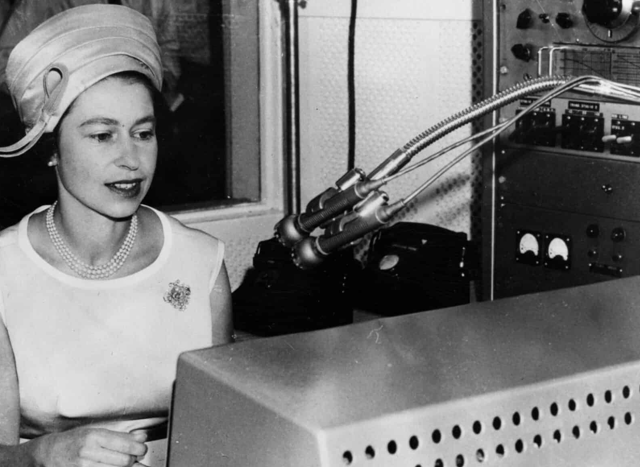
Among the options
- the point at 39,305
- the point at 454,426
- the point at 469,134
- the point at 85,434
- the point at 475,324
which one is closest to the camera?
the point at 454,426

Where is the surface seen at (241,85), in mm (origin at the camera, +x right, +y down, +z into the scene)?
(-252, -471, 3014)

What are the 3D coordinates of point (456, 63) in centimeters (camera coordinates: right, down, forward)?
(36, -45, 249)

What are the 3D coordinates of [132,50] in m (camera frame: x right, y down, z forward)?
(-0.36, -0.35, 1.80)

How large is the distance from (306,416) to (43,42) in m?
1.26

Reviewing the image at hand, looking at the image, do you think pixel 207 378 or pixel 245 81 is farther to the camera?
pixel 245 81

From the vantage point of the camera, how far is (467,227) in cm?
254

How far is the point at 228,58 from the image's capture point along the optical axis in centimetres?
302

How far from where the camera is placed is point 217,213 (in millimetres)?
2887

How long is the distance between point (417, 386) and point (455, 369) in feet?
0.16

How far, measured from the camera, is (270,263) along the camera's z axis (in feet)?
8.24

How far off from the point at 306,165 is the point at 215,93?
15.0 inches

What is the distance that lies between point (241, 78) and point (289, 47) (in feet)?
0.61

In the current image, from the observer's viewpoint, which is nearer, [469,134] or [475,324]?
[475,324]

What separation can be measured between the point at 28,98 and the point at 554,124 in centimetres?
109

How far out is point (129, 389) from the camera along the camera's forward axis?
1850 millimetres

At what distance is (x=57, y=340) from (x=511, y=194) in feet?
3.47

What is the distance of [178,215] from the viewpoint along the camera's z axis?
284 cm

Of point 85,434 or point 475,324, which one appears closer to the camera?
point 475,324

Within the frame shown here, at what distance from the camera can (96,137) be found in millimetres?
1815

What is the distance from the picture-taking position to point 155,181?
305 centimetres

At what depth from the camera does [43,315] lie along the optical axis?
179 cm

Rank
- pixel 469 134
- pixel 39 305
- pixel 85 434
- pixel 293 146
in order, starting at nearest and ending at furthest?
pixel 85 434 < pixel 39 305 < pixel 469 134 < pixel 293 146
